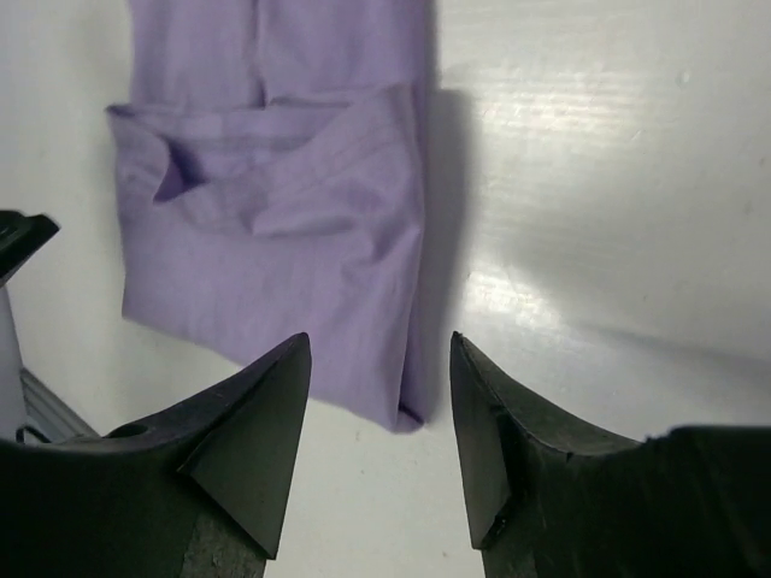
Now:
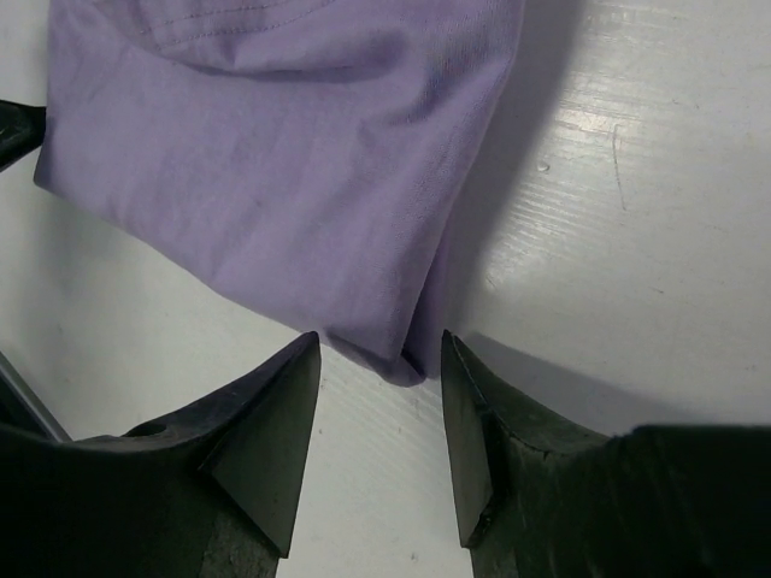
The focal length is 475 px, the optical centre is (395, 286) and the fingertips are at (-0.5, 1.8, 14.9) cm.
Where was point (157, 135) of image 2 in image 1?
[212, 279]
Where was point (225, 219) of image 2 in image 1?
[266, 333]
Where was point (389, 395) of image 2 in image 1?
[406, 440]
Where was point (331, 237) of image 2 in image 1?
[338, 342]
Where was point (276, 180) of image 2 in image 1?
[295, 304]
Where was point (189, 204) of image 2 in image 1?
[239, 324]
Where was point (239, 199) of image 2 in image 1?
[272, 319]
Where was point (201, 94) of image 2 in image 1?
[234, 251]
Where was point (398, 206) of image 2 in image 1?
[375, 319]
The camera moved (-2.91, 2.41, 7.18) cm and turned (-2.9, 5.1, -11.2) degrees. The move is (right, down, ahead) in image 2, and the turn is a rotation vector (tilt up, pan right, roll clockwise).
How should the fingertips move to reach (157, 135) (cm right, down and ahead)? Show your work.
Same point in image 1: (212, 279)
Lens distortion: small
Without the rotation = (212, 279) rotated by (2.9, -5.1, 11.2) degrees = (169, 213)
Shift in y = 213 − 135 = 78 px
Pixels from centre = 213 − 286 = -73 px
Depth = (focal length × move down − pixels from centre × move ahead) / shift = (475 × 2.41 − (-73) × 7.18) / 78 = (1144.75 − (-524.14)) / 78 = 1668.89 / 78 = 21.4 cm
Right of the camera ≈ -10.9 cm
Down from the camera ≈ -6.9 cm
Offset = (right, down, depth) − fingertips = (-10.9, -6.9, 21.4) − (-0.5, 1.8, 14.9) = (-10.4, -8.7, 6.5) cm
Between the fingers? no
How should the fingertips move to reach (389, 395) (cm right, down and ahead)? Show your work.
Same point in image 1: (406, 440)
Lens distortion: small
Without the rotation = (406, 440) rotated by (2.9, -5.1, 11.2) degrees = (337, 410)
Shift in x = 337 − 389 = -52 px
Pixels from centre = 337 − 395 = -58 px
Depth = (focal length × move right − pixels from centre × move ahead) / shift = (475 × (-2.91) − (-58) × 7.18) / (-52) = (-1382.25 − (-416.44)) / (-52) = -965.81 / (-52) = 18.6 cm
Right of the camera = (x − centre x) × depth / focal length = (389 − 395) × 18.6 / 475 = -0.2 cm
Down from the camera = (y − centre y) × depth / focal length = (395 − 286) × 18.6 / 475 = 4.3 cm
Offset = (right, down, depth) − fingertips = (-0.2, 4.3, 18.6) − (-0.5, 1.8, 14.9) = (0.3, 2.5, 3.7) cm
Between the fingers? no
